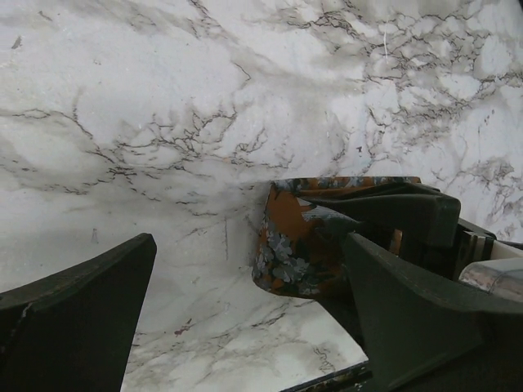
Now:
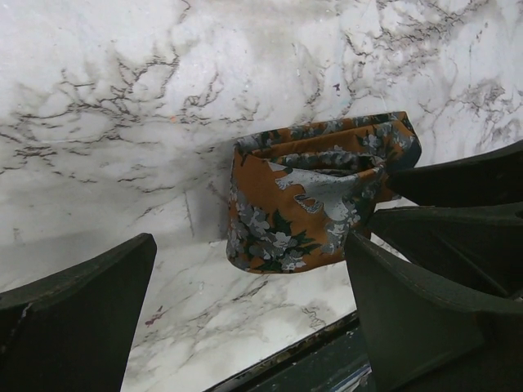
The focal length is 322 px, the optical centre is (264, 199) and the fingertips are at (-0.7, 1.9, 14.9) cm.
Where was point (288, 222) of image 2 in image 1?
[308, 250]
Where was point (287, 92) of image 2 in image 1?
[317, 149]
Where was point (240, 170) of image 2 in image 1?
[273, 203]
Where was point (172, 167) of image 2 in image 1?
[218, 198]
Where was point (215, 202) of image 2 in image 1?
[248, 233]
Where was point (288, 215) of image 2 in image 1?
[309, 244]
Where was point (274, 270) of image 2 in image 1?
[292, 293]
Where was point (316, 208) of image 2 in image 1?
[333, 242]
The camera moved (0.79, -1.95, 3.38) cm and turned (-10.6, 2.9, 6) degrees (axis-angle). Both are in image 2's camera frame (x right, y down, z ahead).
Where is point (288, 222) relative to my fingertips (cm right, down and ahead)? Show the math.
In image 1: (308, 250)
Lens distortion: small
With the camera's turn undone = (308, 250) rotated by (10.6, -2.9, -6) degrees = (293, 186)
Shift in y = 186 - 222 = -36 px
Pixels from centre = 186 - 199 = -13 px
Depth = (focal length * move down - pixels from centre * move ahead) / shift = (322 * (-1.95) - (-13) * 3.38) / (-36) = (-627.9 - (-43.94)) / (-36) = -583.96 / (-36) = 16.2 cm
Right of the camera = (x - centre x) * depth / focal length = (288 - 264) * 16.2 / 322 = 1.2 cm
Down from the camera = (y - centre y) * depth / focal length = (222 - 199) * 16.2 / 322 = 1.2 cm
Offset = (right, down, depth) - fingertips = (1.2, 1.2, 16.2) - (-0.7, 1.9, 14.9) = (1.9, -0.7, 1.3) cm
Would closing now pinch that exact spot? maybe
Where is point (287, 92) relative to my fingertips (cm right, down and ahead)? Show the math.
In image 1: (317, 149)
Lens distortion: small
With the camera's turn undone = (317, 149) rotated by (10.6, -2.9, -6) degrees = (294, 81)
Shift in y = 81 - 92 = -11 px
Pixels from centre = 81 - 199 = -118 px
Depth = (focal length * move down - pixels from centre * move ahead) / shift = (322 * (-1.95) - (-118) * 3.38) / (-11) = (-627.9 - (-398.84)) / (-11) = -229.06 / (-11) = 20.8 cm
Right of the camera = (x - centre x) * depth / focal length = (287 - 264) * 20.8 / 322 = 1.5 cm
Down from the camera = (y - centre y) * depth / focal length = (92 - 199) * 20.8 / 322 = -6.9 cm
Offset = (right, down, depth) - fingertips = (1.5, -6.9, 20.8) - (-0.7, 1.9, 14.9) = (2.2, -8.8, 5.9) cm
Would closing now pinch that exact spot? no
